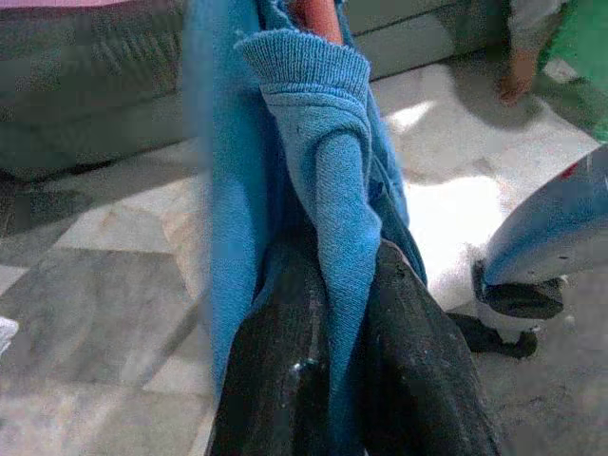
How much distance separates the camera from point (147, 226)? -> Its depth is about 0.929 meters.
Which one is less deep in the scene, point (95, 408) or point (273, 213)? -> point (273, 213)
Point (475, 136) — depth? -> Roughly 1.003 meters.
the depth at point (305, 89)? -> About 0.072 meters from the camera.
